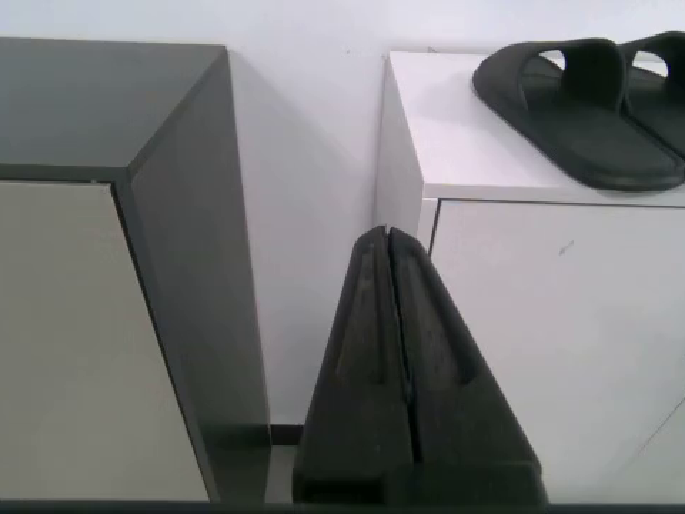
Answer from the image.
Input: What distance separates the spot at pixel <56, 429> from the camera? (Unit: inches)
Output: ~15.2 inches.
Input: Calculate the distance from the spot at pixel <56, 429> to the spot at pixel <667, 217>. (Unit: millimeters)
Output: ~473 millimeters.
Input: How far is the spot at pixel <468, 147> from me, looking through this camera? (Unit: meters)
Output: ~0.298 meters.
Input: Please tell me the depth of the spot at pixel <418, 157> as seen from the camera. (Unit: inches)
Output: ~11.2 inches.
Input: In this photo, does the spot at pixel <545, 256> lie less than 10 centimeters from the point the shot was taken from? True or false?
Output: False.
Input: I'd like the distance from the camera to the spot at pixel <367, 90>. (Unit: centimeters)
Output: ~50.1 centimeters.
